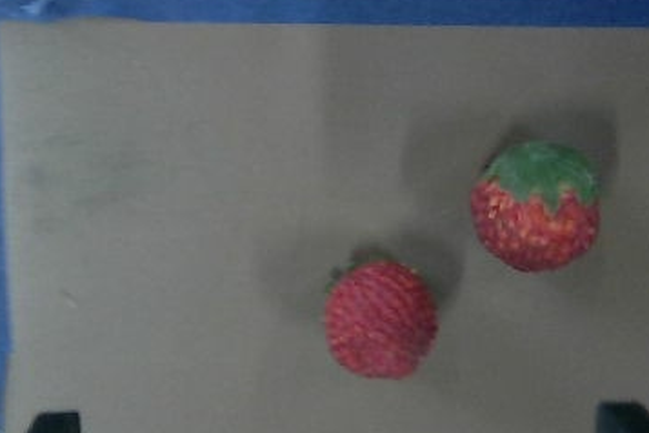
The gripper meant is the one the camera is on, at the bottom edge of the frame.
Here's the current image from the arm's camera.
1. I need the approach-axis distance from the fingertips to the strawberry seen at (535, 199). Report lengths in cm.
Something like 5.0 centimetres.
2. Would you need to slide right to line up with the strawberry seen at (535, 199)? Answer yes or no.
yes
